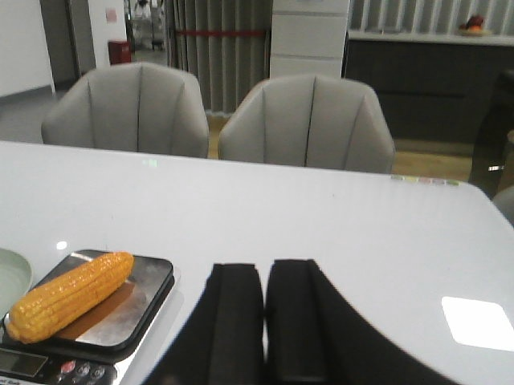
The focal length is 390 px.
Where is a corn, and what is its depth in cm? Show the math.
Pixel: (50, 306)
Opposite edges: (59, 277), (83, 314)
Span in pixels = √((83 - 59)² + (314 - 277)²) = 44 px
Physical span ≈ 4.3 cm
Distance = focal length × physical span / span in pixels = 390 × 4.3 / 44 = 38.1 cm
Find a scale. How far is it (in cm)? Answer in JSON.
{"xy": [93, 352], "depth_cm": 37.5}
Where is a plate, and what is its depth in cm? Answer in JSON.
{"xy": [14, 268], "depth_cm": 50.8}
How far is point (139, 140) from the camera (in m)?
1.25
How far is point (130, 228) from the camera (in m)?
0.63
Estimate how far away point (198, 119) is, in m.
1.12
